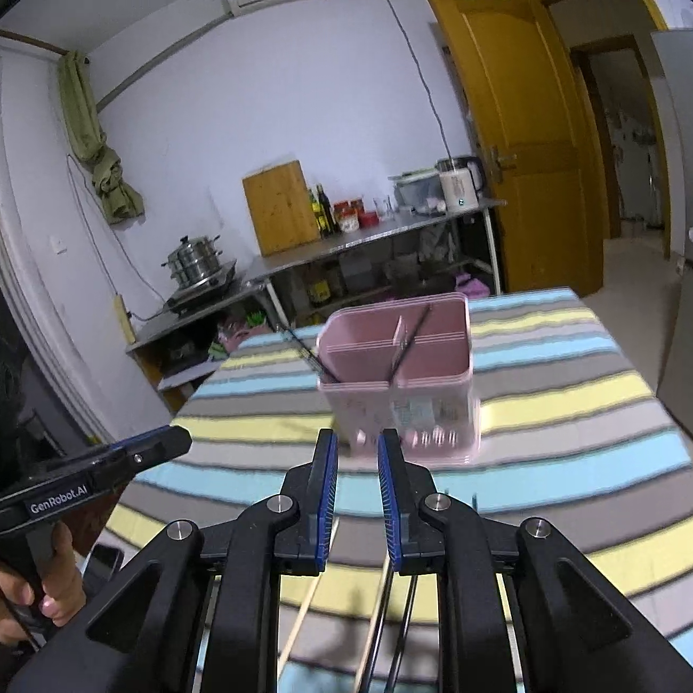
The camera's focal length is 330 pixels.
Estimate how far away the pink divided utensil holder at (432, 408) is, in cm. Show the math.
Real size ≈ 13.9 cm
Edge pixels: (322, 391), (472, 375)
Size in the image = sqrt((472 - 322)^2 + (391 - 375)^2) = 151 px
Depth = focal length * real size / size in the image = 330 * 13.9 / 151 = 30.4 cm
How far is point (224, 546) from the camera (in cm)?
6.5
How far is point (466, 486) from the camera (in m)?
0.286
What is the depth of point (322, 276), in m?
1.643
